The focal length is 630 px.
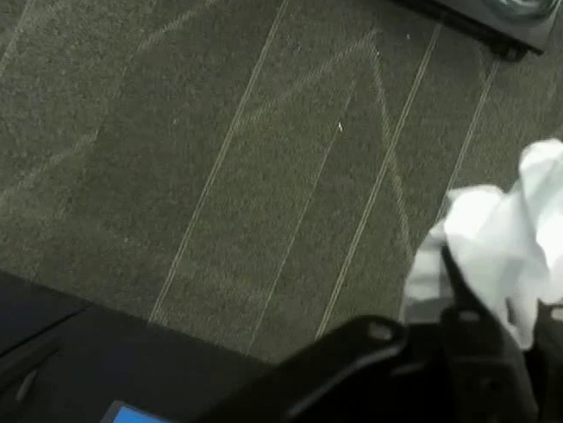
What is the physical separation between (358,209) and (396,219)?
0.200 ft

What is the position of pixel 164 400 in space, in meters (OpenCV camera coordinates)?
(-0.094, 0.154, 0.535)

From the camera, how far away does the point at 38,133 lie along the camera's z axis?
907 mm

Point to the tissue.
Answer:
(538, 223)

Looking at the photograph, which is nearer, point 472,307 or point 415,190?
point 472,307

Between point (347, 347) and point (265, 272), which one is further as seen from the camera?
point (265, 272)

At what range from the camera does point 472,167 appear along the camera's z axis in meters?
0.956

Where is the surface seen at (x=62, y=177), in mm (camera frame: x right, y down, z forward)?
(-294, -47, 909)

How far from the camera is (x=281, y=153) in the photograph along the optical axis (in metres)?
0.930

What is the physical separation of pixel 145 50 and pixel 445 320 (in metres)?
0.860

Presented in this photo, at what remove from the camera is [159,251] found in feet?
3.007

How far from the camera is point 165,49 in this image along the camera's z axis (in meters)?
0.919

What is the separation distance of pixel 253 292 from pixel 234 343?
0.252 ft

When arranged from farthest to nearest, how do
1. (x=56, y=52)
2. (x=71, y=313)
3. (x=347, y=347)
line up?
(x=56, y=52) > (x=71, y=313) > (x=347, y=347)

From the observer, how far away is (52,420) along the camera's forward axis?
1.355ft

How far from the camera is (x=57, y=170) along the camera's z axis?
0.909m

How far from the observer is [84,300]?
0.874 metres

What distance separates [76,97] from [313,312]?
44.6 centimetres
